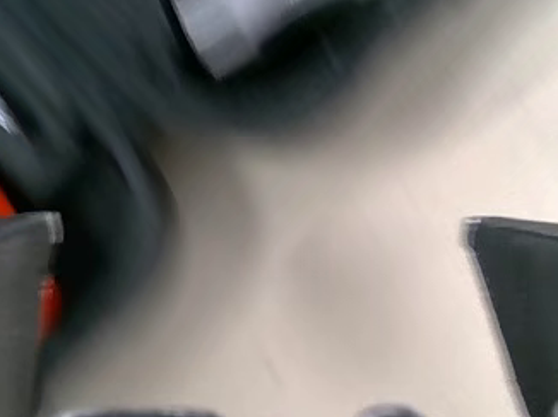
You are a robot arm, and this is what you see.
Question: Point (512, 163) and point (17, 409): which one is nearer to the camera? Tell me briefly.
Answer: Point (17, 409), by the look of it.

Question: If I drew a straight line from point (247, 298) to point (555, 35), how long would it be? Tell me briefly.
Answer: Estimated: 8.6 cm.

Question: If I drew a straight line from point (490, 243) to point (368, 164), how long would it be? Tell me briefly.
Answer: About 4.9 cm.

Question: How distant is point (512, 163) from point (17, 409)? Answer in a sentence.
Answer: I'd say 10.9 cm.

Question: How far off is point (247, 298) from whoever took this picture? Answer in a sentence.
Answer: I'd say 15.4 cm.

Question: distance from camera to point (555, 35)? Tell me briefly.
Answer: Somewhere near 14.6 cm.

Question: What's the z-distance of point (4, 117) from the camera? Tell me briefly.
Answer: 14.8 cm, roughly.

